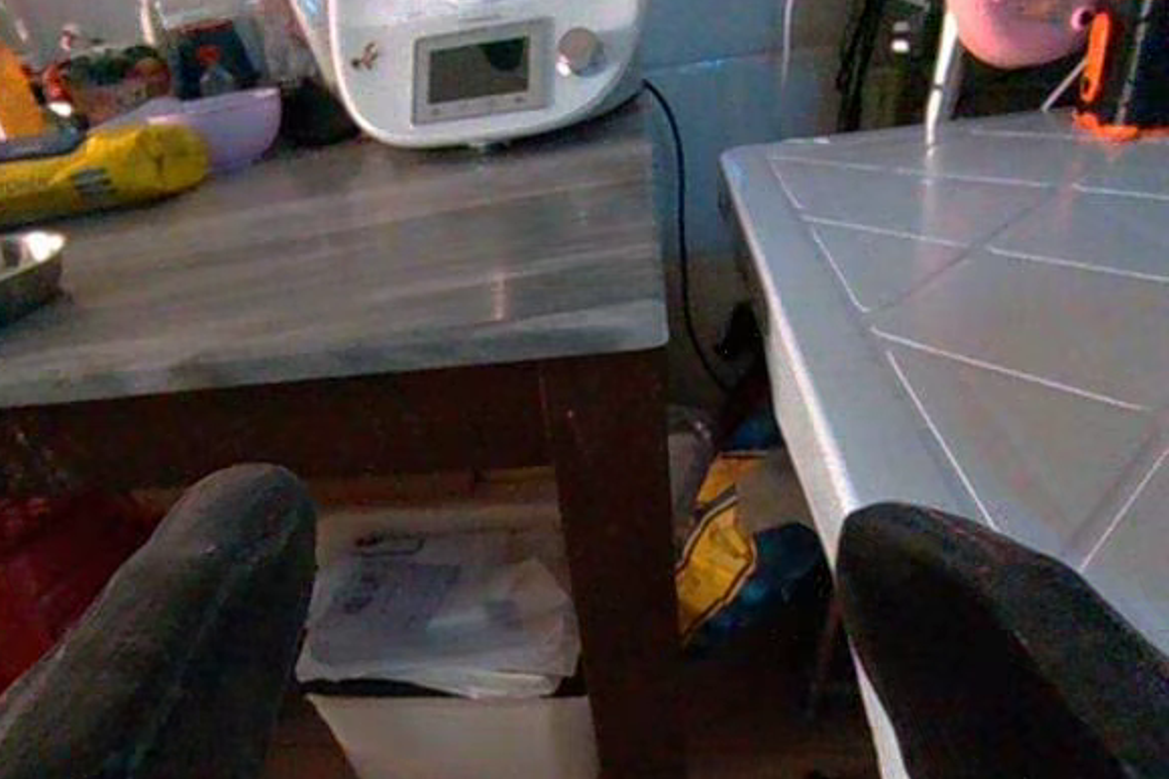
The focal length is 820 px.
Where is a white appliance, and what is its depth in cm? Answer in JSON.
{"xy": [439, 63], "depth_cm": 70.0}
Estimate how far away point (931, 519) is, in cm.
9.2
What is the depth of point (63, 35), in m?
0.882
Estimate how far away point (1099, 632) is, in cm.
6.7
